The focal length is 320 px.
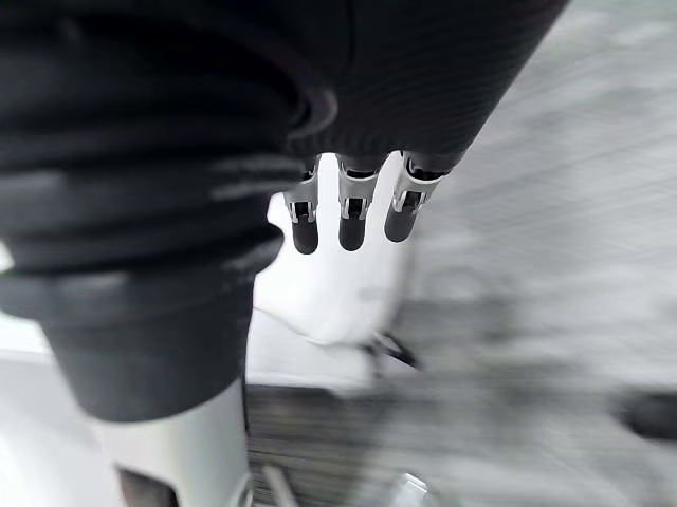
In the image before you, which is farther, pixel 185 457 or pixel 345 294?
pixel 345 294

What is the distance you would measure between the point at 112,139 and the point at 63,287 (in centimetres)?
2.1

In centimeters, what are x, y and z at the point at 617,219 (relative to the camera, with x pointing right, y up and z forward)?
(44.3, 7.3, 48.4)

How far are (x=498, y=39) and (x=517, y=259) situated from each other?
0.575m

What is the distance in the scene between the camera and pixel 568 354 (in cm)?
48.2

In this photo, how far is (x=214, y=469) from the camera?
67 millimetres

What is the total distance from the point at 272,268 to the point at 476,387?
424 millimetres

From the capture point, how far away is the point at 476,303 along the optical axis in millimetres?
566

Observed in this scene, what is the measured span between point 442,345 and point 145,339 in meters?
0.595

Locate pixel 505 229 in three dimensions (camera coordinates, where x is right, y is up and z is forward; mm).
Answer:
(314, 66, 568)

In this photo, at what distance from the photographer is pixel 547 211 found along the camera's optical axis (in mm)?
538

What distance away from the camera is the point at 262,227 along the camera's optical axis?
0.212 ft

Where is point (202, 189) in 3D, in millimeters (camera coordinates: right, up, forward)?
(-20, 12, 49)

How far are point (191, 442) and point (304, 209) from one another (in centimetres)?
10.9

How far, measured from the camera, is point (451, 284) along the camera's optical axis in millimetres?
598

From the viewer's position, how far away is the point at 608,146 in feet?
1.674

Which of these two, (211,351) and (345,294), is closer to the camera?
(211,351)

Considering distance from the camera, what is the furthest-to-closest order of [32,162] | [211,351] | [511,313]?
[511,313] > [211,351] > [32,162]

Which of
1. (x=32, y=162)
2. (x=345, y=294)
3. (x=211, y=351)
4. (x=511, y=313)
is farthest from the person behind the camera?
(x=511, y=313)

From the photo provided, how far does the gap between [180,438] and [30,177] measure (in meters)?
0.050

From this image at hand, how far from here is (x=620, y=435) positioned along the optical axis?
42.6 centimetres

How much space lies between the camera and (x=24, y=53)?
3.3cm

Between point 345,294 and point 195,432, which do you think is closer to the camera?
point 195,432
